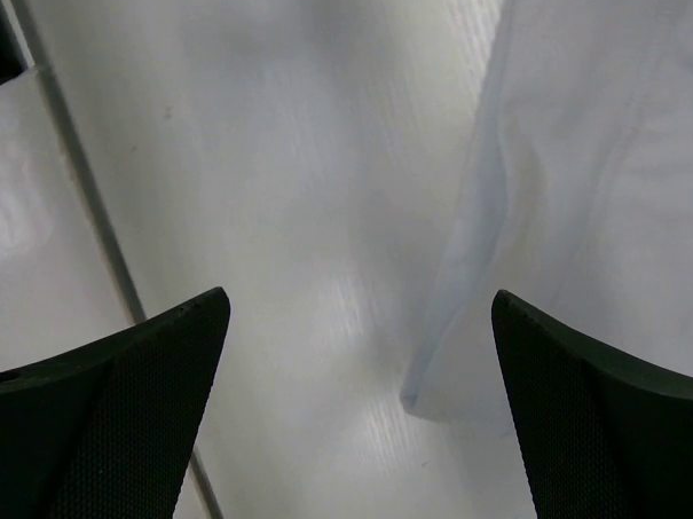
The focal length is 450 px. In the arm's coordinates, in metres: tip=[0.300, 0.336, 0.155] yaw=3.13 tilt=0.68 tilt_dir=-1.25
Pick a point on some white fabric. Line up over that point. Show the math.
White fabric: at (593, 212)
Spot straight below the gripper: (424, 222)
Error right in the picture ≈ 0.096 m
Error up in the picture ≈ 0.012 m
Picture right, in the arm's axes = (cos(yaw), sin(yaw)) = (cos(3.13), sin(3.13)) = (-1.000, 0.012)
Picture up, in the arm's axes = (-sin(yaw), cos(yaw)) = (-0.012, -1.000)
Move = error right × picture right + error up × picture up = 0.096 × (-1.000, 0.012) + 0.012 × (-0.012, -1.000) = (-0.096, -0.011) m
Target = tip + move = (0.300, 0.336) + (-0.096, -0.011) = (0.204, 0.325) m
Length of the move = √((-0.096)² + (-0.011)²) = 0.097 m
Lined up already (within 0.02 m)? 0.097 ≥ 0.02, so no
